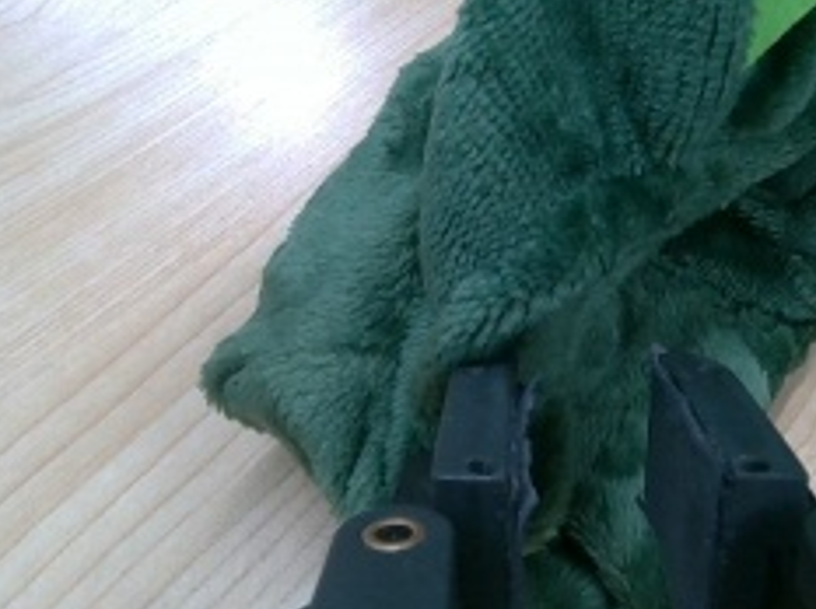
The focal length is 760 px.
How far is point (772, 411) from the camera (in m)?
0.177
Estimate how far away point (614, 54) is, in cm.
9.9
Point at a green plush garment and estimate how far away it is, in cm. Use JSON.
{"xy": [614, 190], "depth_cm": 9.7}
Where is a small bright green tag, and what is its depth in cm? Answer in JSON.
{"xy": [782, 5], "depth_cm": 10.8}
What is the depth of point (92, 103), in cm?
23.3
